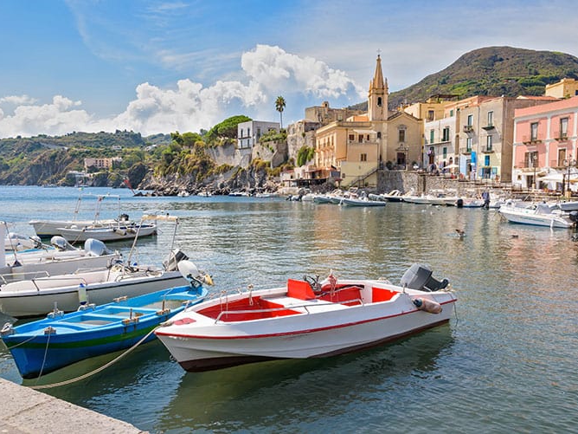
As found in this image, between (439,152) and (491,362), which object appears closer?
(491,362)

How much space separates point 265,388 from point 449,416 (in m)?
3.22

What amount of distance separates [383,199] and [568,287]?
177 feet

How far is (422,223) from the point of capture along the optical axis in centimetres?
3771

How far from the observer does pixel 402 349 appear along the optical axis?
10.9 m

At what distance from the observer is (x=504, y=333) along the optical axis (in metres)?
11.8

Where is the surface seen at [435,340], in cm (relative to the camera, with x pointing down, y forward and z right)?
(287, 1140, 340)

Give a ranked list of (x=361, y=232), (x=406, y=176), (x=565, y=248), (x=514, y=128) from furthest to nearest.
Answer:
(x=406, y=176)
(x=514, y=128)
(x=361, y=232)
(x=565, y=248)

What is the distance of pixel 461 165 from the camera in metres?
68.0

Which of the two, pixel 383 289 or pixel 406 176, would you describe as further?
pixel 406 176

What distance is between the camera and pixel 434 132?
75.9 metres

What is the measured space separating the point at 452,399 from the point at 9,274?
42.3ft

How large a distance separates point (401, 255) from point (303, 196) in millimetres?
51334

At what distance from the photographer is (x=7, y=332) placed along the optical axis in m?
9.14

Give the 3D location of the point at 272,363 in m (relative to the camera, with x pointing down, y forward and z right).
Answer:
(2.96, 9.98, -0.34)

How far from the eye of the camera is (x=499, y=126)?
60910 millimetres

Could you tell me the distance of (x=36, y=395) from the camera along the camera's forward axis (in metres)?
5.86

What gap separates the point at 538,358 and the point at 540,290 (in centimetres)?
656

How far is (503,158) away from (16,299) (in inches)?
2345

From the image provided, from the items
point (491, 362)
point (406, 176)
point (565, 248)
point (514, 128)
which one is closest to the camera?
point (491, 362)

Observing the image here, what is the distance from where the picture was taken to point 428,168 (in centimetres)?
7354

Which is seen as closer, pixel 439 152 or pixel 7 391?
pixel 7 391

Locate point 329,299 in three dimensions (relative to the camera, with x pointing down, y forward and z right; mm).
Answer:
(1964, 11759, 962)
